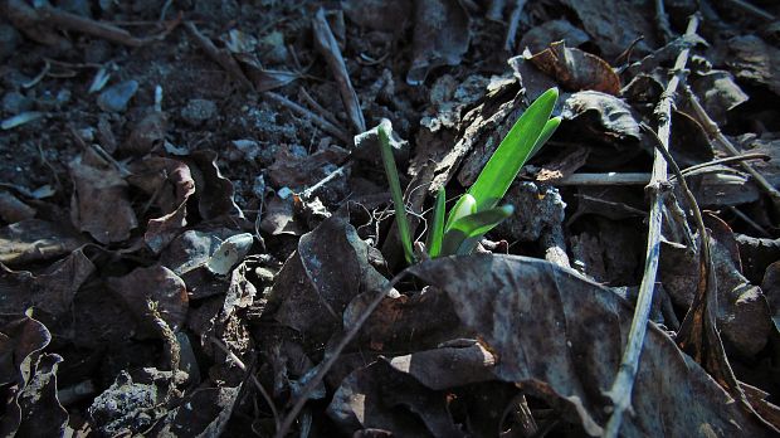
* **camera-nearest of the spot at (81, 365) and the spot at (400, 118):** spot at (81, 365)
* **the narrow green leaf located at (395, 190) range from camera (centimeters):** 26.0
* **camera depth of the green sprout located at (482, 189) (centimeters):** 26.8
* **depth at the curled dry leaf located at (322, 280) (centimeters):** 27.2
